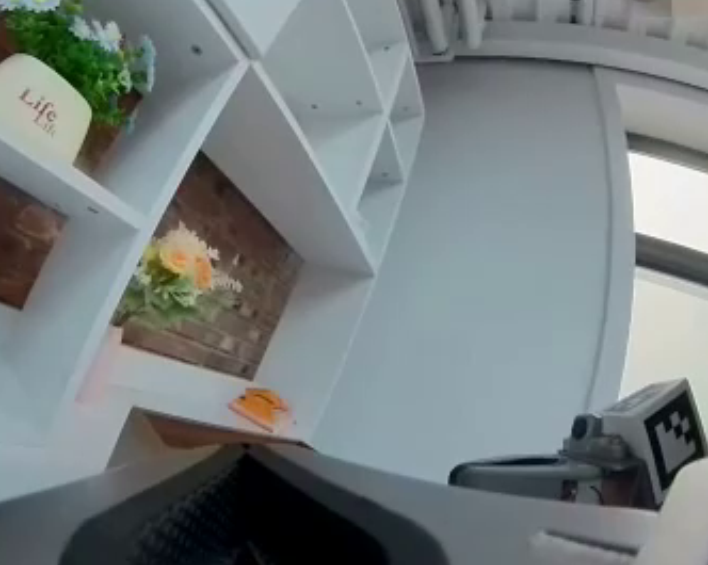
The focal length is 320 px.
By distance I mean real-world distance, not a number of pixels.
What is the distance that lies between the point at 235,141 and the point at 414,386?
915 mm

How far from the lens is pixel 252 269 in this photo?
923 millimetres

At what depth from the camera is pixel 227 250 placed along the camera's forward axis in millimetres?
800

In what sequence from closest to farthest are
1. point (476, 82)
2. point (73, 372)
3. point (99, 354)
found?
point (73, 372) → point (99, 354) → point (476, 82)

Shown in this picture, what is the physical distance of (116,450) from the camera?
0.499 feet

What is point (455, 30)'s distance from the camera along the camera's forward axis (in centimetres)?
142.8

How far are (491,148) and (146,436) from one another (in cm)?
157.3

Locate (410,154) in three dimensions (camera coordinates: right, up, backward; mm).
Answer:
(202, 423, -1082)

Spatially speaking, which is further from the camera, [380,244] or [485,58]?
[485,58]

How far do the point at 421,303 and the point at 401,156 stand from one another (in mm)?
507

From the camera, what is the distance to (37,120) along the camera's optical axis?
0.552ft

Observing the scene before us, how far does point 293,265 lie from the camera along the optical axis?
113.3cm

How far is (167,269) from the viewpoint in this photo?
341mm

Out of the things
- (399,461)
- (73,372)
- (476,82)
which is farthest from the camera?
(476,82)

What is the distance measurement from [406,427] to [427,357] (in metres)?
0.241

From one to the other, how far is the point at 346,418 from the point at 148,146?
1.020m

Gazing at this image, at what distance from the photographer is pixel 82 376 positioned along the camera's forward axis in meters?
0.222

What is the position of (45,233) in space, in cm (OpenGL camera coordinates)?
(-49.6, 8.9, -36.6)

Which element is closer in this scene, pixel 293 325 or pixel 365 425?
pixel 293 325

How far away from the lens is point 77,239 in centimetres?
29.8

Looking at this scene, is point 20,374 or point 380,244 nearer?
point 20,374

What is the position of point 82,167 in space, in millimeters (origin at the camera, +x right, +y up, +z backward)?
(-454, 212, -406)

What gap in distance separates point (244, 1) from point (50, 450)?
536 millimetres
